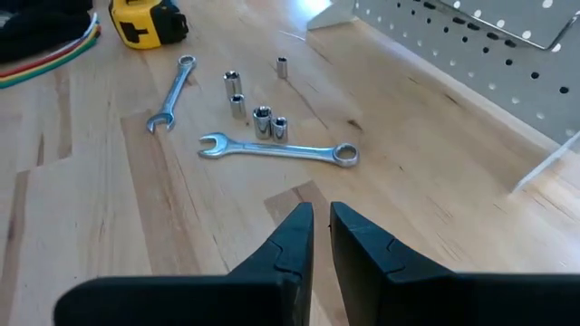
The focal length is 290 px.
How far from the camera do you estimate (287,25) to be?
42.6cm

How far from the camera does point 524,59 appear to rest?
0.838ft

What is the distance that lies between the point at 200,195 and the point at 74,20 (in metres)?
0.35

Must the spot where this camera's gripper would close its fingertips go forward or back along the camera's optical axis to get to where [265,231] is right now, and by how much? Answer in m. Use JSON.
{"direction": "forward", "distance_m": 0.101}

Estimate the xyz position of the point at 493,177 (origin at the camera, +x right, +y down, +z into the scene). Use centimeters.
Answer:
(16.3, 1.1, 24.2)

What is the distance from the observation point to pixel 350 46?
385mm

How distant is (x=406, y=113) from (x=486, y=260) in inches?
6.06

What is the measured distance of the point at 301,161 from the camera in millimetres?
254

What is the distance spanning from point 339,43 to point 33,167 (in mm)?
358

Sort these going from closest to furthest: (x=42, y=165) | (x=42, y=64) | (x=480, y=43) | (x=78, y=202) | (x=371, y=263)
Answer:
(x=371, y=263)
(x=78, y=202)
(x=42, y=165)
(x=480, y=43)
(x=42, y=64)

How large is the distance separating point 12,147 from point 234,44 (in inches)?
10.21

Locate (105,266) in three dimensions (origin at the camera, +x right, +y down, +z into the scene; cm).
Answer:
(-12.7, 6.8, 19.3)

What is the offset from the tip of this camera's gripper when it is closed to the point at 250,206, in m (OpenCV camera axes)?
(-0.045, 0.013, 0.115)

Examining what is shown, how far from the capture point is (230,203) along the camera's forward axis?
0.741 feet

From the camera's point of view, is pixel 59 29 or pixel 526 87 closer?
pixel 526 87

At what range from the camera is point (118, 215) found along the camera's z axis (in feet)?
0.72

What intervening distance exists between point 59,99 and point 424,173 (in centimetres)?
37.7

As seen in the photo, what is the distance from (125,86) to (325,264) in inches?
11.58

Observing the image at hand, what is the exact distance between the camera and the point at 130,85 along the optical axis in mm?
329

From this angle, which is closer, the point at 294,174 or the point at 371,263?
the point at 371,263

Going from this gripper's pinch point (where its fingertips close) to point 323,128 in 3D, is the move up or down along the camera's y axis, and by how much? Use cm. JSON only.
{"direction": "up", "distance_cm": 5.3}

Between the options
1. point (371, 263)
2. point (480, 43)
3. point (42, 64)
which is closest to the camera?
point (371, 263)

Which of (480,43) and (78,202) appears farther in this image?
(480,43)

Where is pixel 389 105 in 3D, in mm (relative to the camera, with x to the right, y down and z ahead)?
(96, -61, 305)

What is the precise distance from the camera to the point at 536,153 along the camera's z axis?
259 mm

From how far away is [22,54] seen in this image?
1.196 ft

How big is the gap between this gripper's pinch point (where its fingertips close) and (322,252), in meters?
0.10
